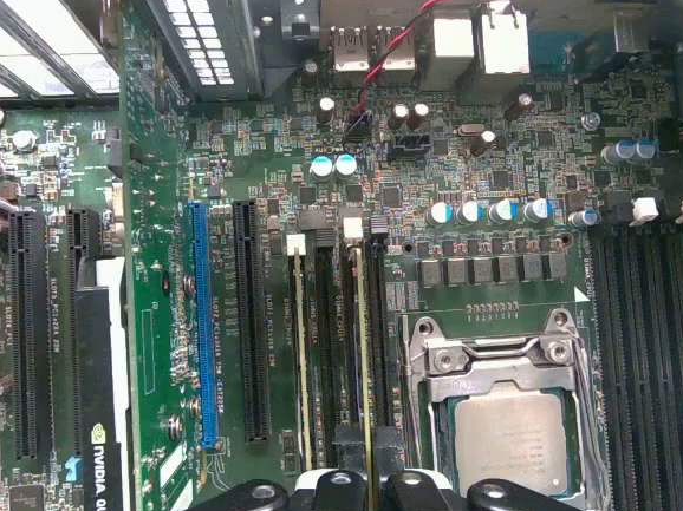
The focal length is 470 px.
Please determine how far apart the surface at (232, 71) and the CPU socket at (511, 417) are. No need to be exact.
166 mm
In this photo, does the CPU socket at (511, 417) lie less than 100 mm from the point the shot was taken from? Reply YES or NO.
NO
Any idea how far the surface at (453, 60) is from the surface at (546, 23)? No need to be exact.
42 mm
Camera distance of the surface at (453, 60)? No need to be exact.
171 mm
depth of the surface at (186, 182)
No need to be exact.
167 mm
